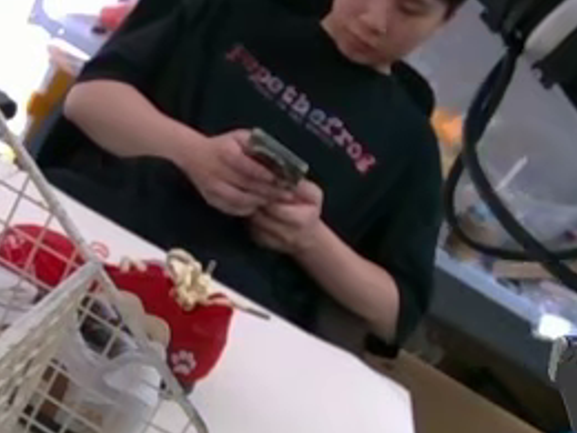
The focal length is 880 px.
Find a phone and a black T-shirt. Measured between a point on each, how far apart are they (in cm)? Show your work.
Phone: at (289, 169), depth ≈ 91.1 cm
Black T-shirt: at (229, 63), depth ≈ 117.7 cm
Gap across the image ≈ 18.9 cm
Depth gap = 117.7 − 91.1 = 26.6 cm
Straight-line distance = √(gap across the image² + depth gap²) = √(18.9² + 26.6²) = 32.6 cm
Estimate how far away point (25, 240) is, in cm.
57.4
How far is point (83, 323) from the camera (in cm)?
46.4
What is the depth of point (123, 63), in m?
1.24
